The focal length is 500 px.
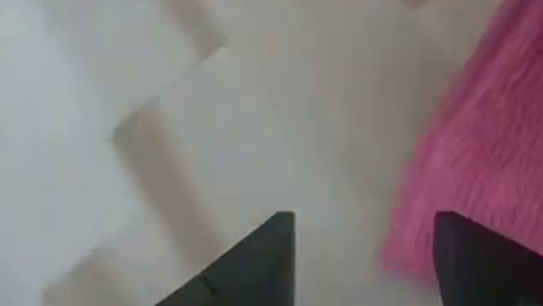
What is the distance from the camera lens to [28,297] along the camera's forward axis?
0.497 ft

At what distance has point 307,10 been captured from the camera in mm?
135

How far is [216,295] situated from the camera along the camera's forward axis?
6.8cm

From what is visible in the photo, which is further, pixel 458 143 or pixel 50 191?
pixel 50 191

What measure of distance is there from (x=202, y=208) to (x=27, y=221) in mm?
56

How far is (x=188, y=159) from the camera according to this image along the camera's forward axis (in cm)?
14.1

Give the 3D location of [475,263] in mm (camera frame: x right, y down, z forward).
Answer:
(34, 18, 81)

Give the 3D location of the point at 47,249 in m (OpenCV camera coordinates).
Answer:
(-0.064, 0.028, 0.151)

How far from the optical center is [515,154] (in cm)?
11.6

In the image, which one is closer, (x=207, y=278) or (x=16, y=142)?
(x=207, y=278)

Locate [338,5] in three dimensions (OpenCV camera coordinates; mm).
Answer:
(18, -40, 133)

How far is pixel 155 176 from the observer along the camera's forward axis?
14.4 cm

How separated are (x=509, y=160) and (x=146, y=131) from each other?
97 millimetres

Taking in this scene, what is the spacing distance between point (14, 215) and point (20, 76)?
4.2 cm

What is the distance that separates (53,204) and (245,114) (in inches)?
2.51

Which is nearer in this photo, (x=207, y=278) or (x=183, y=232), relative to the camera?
(x=207, y=278)

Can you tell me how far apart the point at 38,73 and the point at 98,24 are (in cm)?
2.5

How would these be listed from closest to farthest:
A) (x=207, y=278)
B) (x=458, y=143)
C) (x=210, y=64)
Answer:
(x=207, y=278)
(x=458, y=143)
(x=210, y=64)

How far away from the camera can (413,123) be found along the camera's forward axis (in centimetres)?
12.4

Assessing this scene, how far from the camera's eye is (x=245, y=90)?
138 mm

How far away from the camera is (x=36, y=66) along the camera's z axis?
160 mm

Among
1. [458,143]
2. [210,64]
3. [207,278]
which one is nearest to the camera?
[207,278]

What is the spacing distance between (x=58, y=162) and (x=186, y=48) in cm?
5.1
